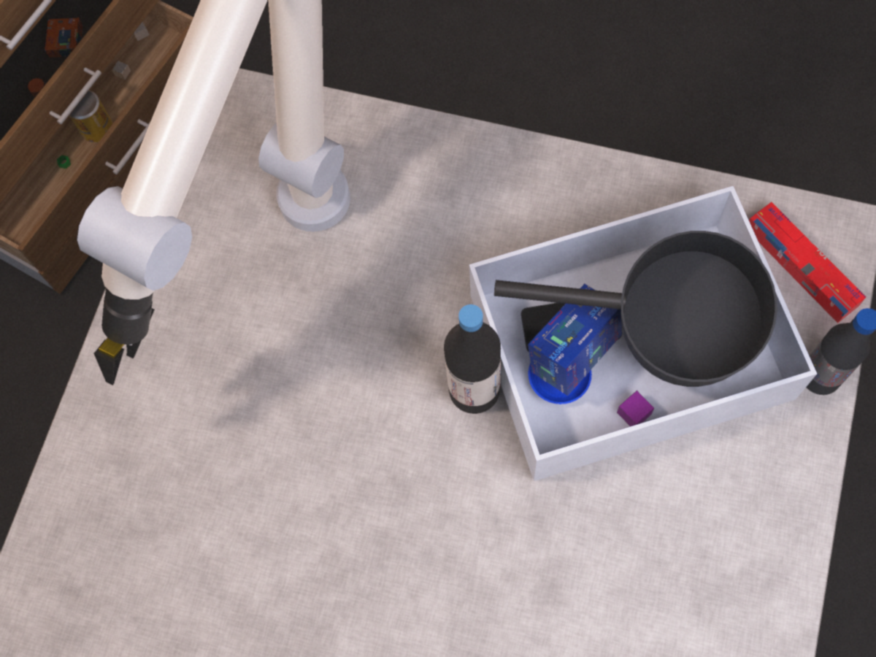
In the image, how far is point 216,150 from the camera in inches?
74.27

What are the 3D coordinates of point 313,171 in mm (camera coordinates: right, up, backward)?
(-178, 225, -1669)

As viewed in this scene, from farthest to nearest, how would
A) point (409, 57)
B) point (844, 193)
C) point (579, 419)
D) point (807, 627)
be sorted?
point (409, 57) > point (844, 193) > point (579, 419) > point (807, 627)

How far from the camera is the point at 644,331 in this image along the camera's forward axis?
64.52 inches

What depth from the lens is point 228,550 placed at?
1.658 m

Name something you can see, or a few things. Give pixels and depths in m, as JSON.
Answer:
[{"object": "bottle", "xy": [842, 352], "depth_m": 1.558}, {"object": "block", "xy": [635, 409], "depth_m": 1.664}]

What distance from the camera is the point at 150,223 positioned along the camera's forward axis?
1.289 meters

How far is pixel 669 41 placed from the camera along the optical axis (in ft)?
9.287

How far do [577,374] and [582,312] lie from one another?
8.7 centimetres

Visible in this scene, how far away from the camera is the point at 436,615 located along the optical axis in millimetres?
1615

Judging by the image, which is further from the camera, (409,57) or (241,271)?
(409,57)

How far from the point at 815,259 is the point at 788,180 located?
3.325ft

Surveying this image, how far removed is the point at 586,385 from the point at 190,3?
174.0 cm

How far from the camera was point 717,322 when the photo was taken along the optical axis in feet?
5.338

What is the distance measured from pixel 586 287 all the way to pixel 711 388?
0.247m

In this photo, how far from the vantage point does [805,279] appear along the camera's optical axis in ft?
5.696

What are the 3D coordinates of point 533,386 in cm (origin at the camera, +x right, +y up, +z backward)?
(14.0, -8.4, -170.1)

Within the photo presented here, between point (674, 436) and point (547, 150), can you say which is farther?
point (547, 150)
